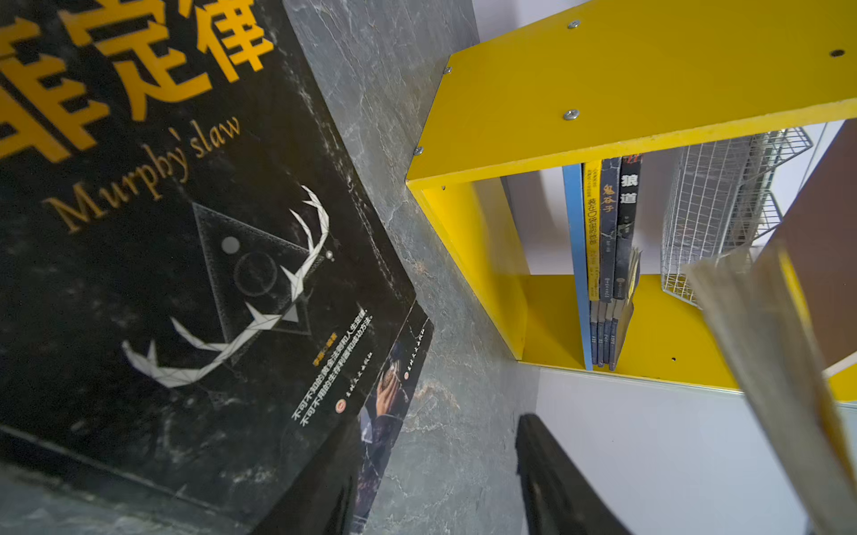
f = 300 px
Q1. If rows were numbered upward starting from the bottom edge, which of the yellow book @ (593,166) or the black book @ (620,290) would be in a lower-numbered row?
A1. the black book

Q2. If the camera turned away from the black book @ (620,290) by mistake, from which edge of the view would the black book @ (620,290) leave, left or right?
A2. right

